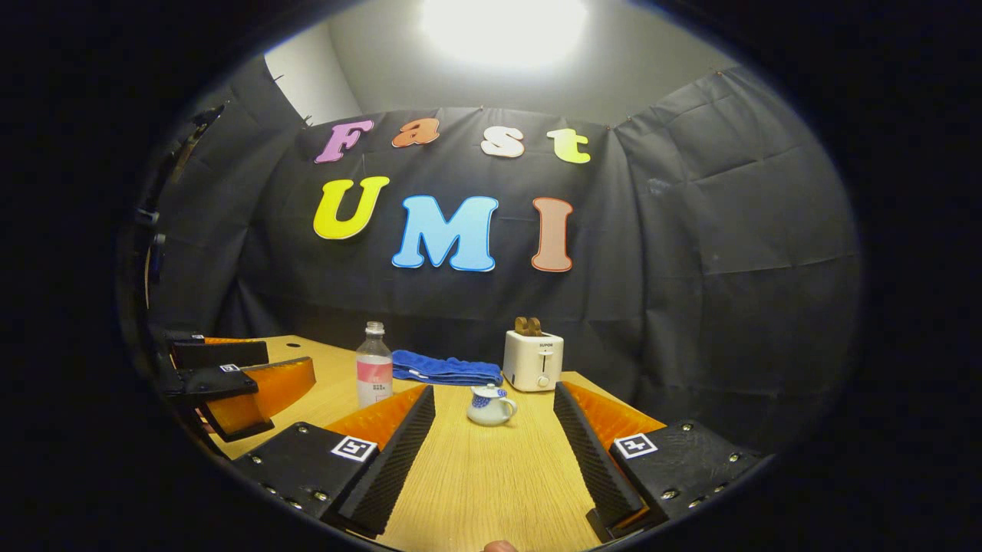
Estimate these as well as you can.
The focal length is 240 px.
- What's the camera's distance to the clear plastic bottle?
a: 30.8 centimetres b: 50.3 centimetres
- a
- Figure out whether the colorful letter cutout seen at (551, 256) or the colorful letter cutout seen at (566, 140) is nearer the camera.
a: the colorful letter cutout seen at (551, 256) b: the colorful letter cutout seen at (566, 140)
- a
